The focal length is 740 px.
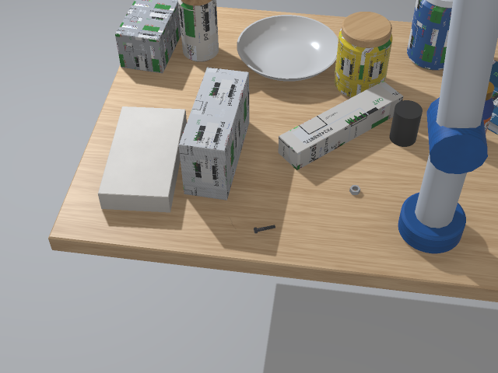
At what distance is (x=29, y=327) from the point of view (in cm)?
159.7

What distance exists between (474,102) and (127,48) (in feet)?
1.977

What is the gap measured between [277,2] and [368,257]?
1.595m

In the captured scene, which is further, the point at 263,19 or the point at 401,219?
the point at 263,19

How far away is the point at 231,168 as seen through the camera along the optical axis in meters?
1.019

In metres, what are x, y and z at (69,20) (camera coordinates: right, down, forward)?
(-0.567, -0.525, 2.338)

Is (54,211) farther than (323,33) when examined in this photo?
Yes

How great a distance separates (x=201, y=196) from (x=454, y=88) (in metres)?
0.393

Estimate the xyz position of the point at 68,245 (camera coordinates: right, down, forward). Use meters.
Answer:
(-0.241, 0.078, 0.987)

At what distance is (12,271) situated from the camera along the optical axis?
1695mm

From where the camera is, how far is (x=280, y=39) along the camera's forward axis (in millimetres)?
1251

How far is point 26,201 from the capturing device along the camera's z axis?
6.024 feet

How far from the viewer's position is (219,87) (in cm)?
103.1

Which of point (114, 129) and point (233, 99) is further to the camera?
point (114, 129)

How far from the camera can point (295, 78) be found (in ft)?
3.750

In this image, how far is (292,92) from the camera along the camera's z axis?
117.0 centimetres

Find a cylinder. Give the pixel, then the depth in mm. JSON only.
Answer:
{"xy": [405, 123], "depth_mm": 1053}

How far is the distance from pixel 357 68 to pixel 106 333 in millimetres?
831
